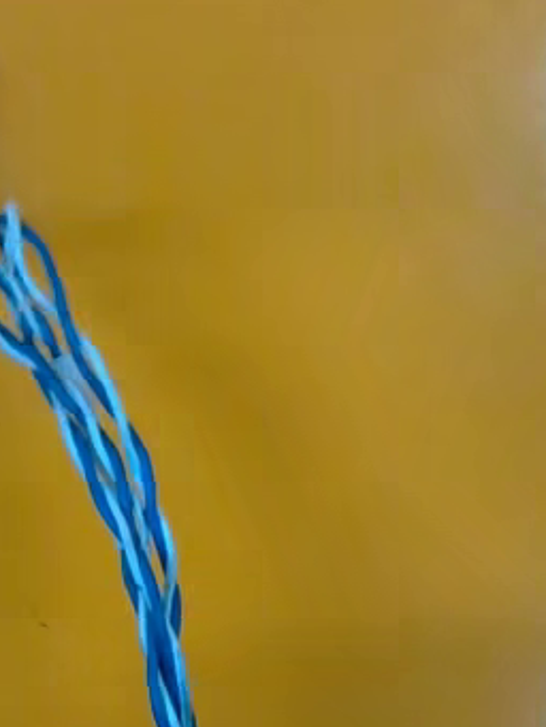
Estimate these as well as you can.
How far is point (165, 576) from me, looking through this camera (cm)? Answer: Close to 12.6 cm.
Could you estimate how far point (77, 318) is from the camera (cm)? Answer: I'd estimate 12.2 cm.
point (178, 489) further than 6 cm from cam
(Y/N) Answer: Y
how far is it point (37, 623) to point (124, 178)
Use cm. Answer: Straight line: 6.9 cm.
